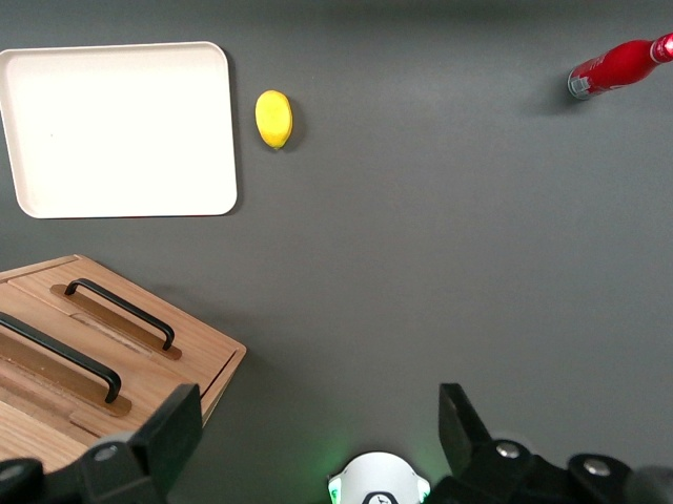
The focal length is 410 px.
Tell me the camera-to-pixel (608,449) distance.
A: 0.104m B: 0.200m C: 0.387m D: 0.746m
D
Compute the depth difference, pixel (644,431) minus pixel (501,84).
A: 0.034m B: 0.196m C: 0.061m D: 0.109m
D
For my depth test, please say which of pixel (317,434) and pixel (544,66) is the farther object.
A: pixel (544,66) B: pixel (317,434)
B
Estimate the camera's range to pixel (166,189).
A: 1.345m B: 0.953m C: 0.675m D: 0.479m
C
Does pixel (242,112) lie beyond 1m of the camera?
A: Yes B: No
B
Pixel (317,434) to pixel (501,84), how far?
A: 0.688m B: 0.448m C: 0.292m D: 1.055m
A
